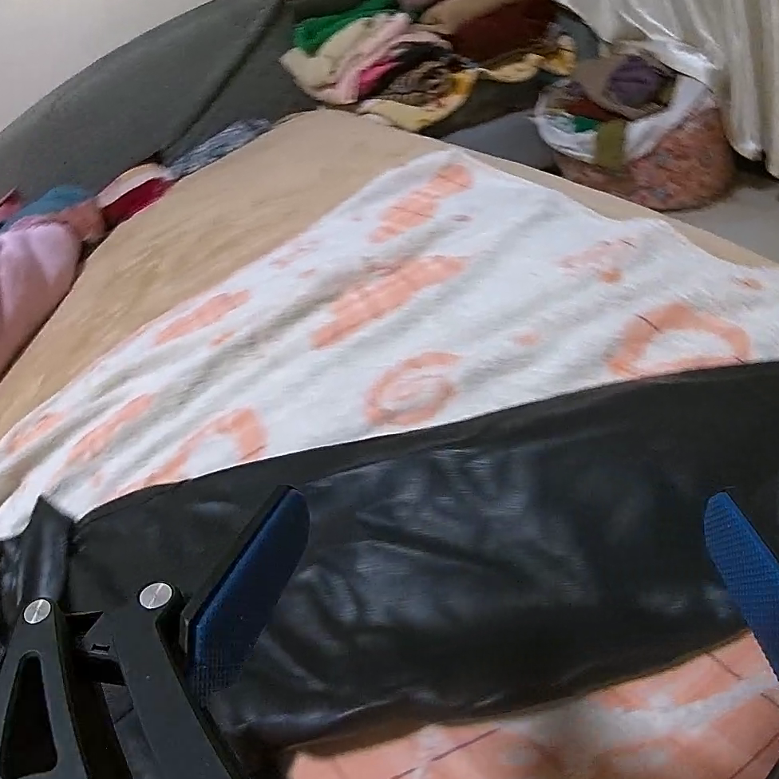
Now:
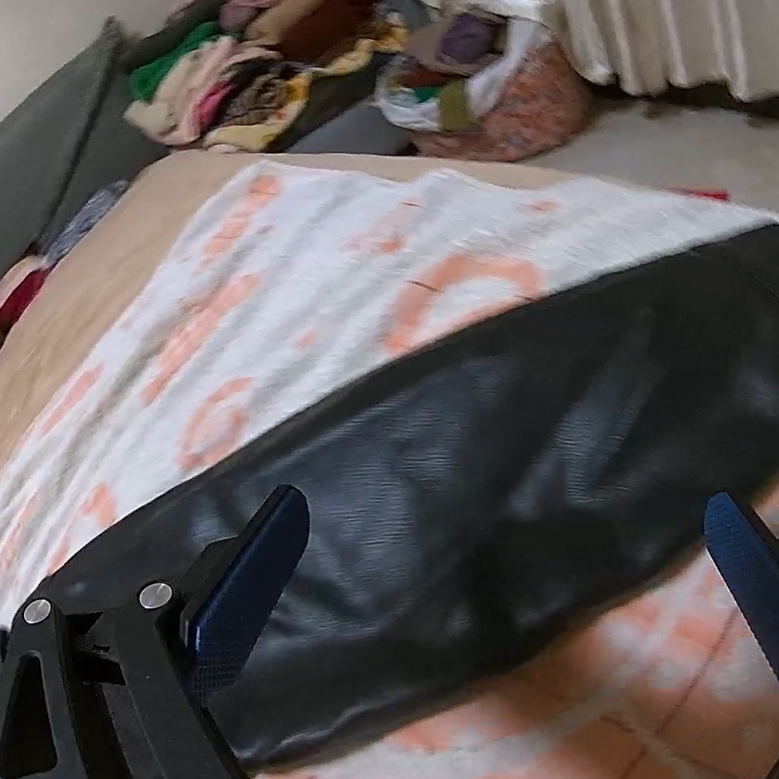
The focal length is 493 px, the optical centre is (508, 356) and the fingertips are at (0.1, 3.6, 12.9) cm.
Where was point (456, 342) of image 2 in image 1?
[695, 383]
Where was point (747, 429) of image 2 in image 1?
out of view
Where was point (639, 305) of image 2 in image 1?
out of view
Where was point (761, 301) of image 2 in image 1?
out of view
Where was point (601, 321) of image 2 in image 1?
out of view
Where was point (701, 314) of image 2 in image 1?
out of view
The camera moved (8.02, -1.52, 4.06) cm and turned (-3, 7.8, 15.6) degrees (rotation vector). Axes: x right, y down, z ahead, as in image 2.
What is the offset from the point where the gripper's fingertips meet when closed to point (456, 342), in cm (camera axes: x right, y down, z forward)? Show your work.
Match in image 1: (695, 383)
Lens distortion: too large to triangulate
Depth: about 18.5 cm
Right of the camera = (x - centre x) * depth / focal length = (456 - 508) * 18.5 / 493 = -2.0 cm
Down from the camera = (y - centre y) * depth / focal length = (342 - 356) * 18.5 / 493 = -0.5 cm
Offset = (right, down, depth) - fingertips = (-2.0, -0.5, 18.5) - (0.1, 3.6, 12.9) = (-2.1, -4.1, 5.6) cm
Between the fingers? no
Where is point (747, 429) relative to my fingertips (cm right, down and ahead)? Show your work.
Match in image 1: out of view, so can't triangulate
Depth: about 14.3 cm
Right of the camera: about 7.7 cm
Down from the camera: about 2.3 cm
Offset = (right, down, depth) - fingertips = (7.7, 2.3, 14.3) - (0.1, 3.6, 12.9) = (7.6, -1.3, 1.4) cm
Between the fingers? no
